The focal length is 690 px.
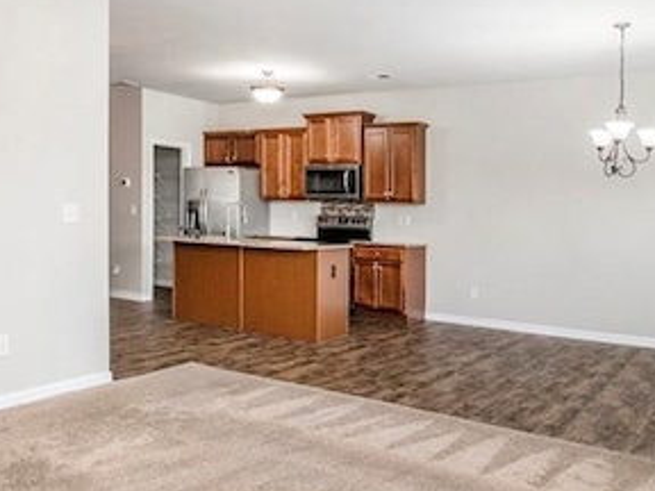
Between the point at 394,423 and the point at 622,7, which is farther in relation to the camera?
the point at 622,7

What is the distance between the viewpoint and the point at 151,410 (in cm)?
394

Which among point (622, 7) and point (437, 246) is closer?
point (622, 7)

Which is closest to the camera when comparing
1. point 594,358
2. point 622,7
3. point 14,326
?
point 14,326

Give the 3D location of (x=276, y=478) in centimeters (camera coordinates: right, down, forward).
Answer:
(-24, 103, 308)

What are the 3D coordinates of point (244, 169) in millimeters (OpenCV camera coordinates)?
(-1172, -1052, 9330)

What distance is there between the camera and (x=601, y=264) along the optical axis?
7.53 meters

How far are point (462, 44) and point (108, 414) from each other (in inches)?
168

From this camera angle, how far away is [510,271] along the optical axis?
7993mm

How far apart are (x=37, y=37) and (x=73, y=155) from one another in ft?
2.49

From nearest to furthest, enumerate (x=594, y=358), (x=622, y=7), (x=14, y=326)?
1. (x=14, y=326)
2. (x=622, y=7)
3. (x=594, y=358)

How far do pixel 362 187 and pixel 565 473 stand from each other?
5.37 metres

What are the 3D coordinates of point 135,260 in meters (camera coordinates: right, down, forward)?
(-2.49, 0.19, 8.57)

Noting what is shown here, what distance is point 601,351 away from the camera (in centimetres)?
689

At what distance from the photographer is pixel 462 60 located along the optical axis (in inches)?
266

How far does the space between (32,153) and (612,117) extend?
5857 millimetres

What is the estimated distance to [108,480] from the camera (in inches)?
115

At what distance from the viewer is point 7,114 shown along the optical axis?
375cm

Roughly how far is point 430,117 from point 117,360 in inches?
191

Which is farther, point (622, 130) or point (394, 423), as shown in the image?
point (622, 130)

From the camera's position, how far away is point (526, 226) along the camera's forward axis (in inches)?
310

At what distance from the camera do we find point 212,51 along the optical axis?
20.6 feet

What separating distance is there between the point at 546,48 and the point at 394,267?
2936 mm
